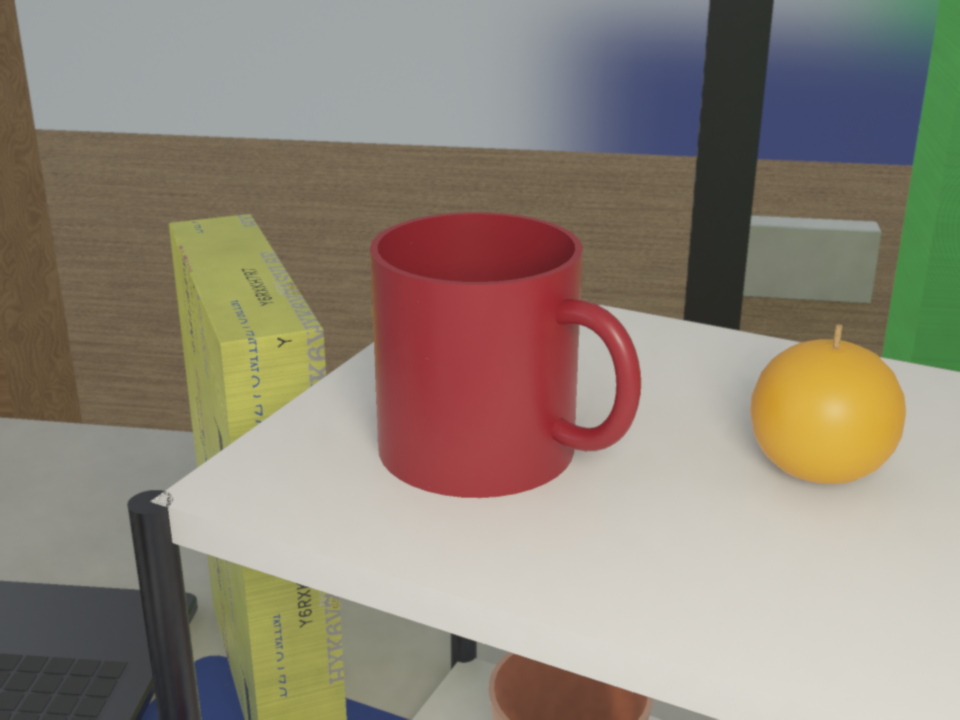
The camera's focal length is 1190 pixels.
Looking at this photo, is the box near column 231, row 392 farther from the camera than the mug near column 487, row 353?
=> yes
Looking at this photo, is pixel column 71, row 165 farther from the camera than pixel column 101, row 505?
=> yes
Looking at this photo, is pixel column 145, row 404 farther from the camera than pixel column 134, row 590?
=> yes
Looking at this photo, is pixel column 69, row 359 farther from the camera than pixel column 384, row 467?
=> yes
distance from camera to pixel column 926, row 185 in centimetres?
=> 201.2
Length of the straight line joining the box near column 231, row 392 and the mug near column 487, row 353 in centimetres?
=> 20.5
